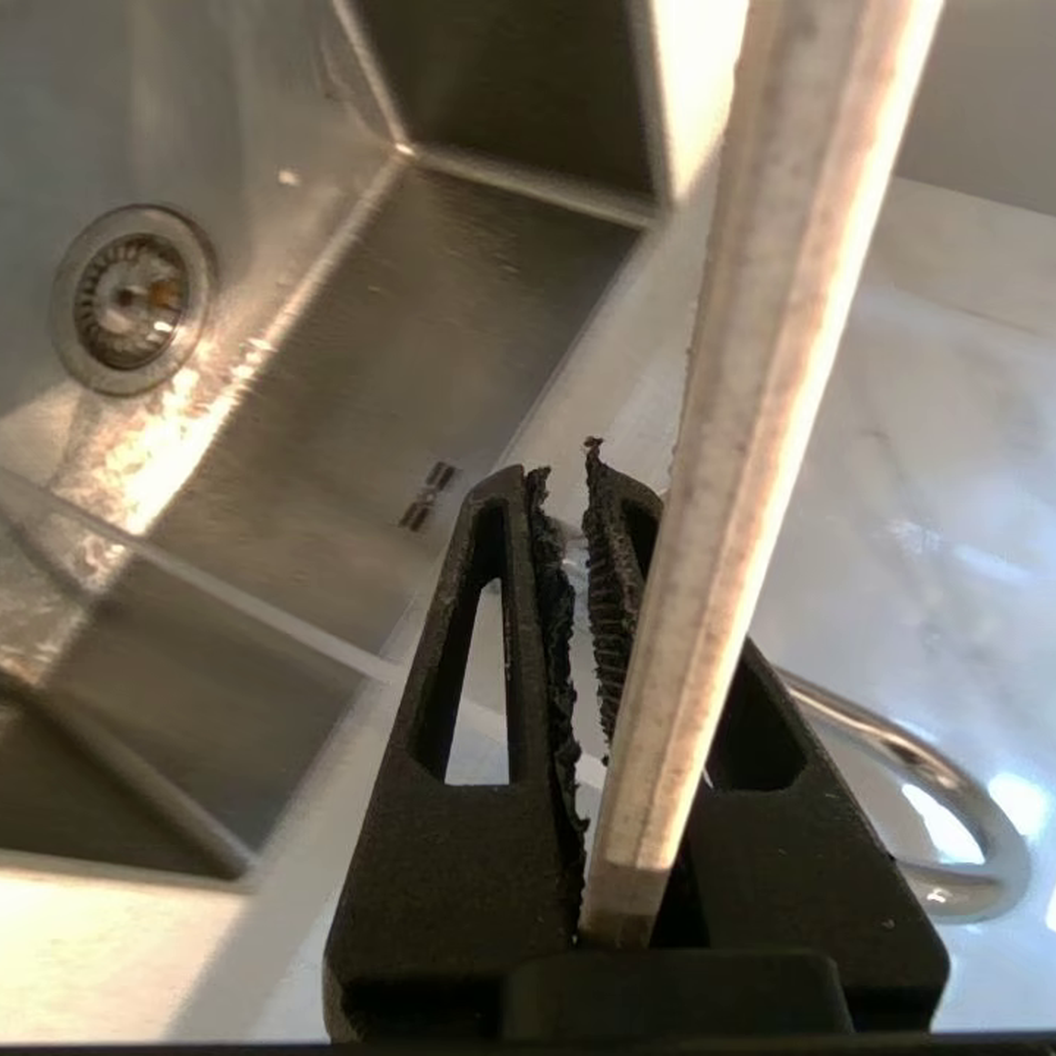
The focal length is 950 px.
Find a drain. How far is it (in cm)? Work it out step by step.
Position in the image: (131, 295)
Endpoints: (117, 393), (144, 206)
Size in the image = sqrt((144 - 117)^2 + (393 - 206)^2) = 189 px
Physical size: about 11.3 cm
Depth = focal length * physical size / size in the image = 950 * 11.3 / 189 = 56.8 cm
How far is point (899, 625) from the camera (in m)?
0.596
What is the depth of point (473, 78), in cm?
61.3
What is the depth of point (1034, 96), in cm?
61.1
